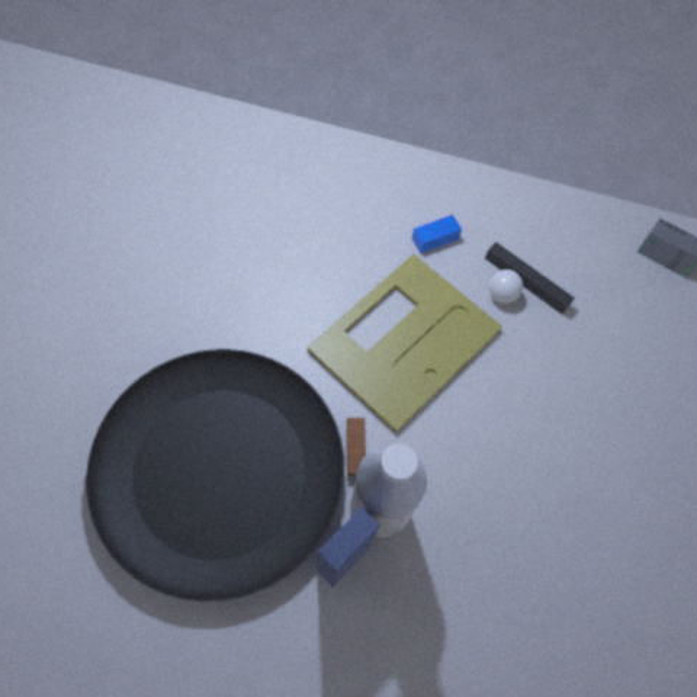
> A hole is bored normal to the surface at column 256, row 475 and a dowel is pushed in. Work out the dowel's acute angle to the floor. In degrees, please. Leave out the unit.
90
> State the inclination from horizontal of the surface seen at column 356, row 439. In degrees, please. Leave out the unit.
0
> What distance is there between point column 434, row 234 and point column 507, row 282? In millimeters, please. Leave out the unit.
111
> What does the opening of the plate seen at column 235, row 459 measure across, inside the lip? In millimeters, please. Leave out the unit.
270
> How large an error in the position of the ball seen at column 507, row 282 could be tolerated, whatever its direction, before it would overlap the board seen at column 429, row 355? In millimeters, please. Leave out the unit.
21
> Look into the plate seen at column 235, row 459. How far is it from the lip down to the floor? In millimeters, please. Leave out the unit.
24
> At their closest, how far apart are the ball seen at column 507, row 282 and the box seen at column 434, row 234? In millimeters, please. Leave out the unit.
74
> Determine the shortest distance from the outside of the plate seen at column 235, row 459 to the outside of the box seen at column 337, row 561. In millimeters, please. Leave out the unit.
13
